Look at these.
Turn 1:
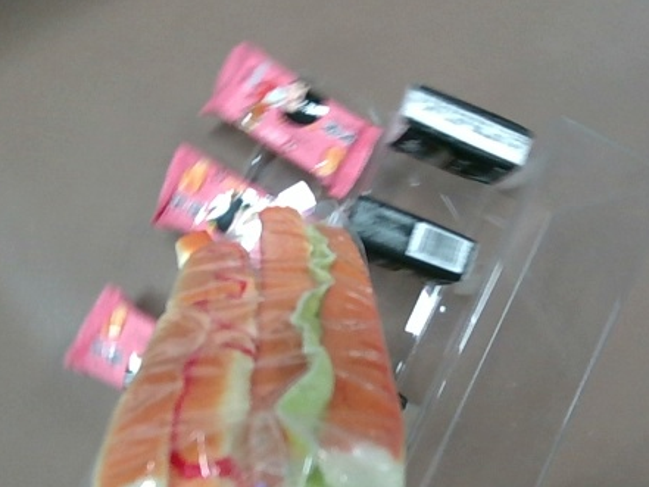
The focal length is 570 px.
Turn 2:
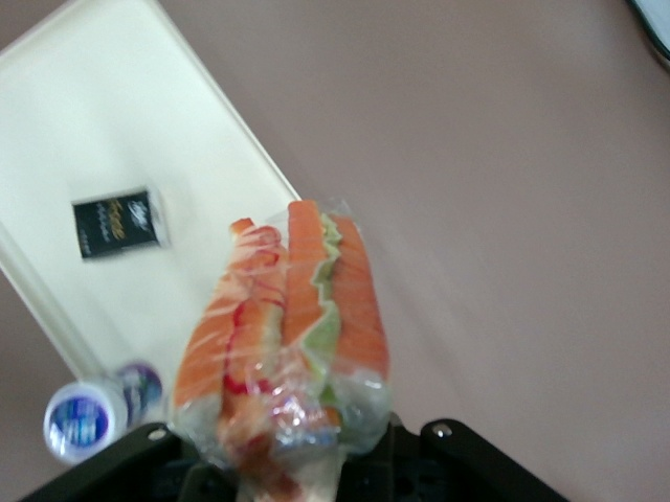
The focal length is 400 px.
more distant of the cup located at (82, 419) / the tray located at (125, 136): tray
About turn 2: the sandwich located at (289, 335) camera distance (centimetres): 10
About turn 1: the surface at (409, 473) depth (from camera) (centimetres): 44
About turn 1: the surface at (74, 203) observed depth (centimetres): 45
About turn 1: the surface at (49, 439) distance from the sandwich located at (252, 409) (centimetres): 41
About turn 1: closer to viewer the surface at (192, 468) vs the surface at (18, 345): surface at (192, 468)
